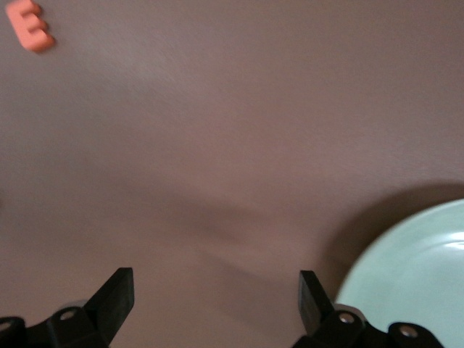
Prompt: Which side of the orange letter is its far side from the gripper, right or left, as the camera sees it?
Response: Left.

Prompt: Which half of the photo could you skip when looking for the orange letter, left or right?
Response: Right.

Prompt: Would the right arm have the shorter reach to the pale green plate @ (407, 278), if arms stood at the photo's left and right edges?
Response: Yes.

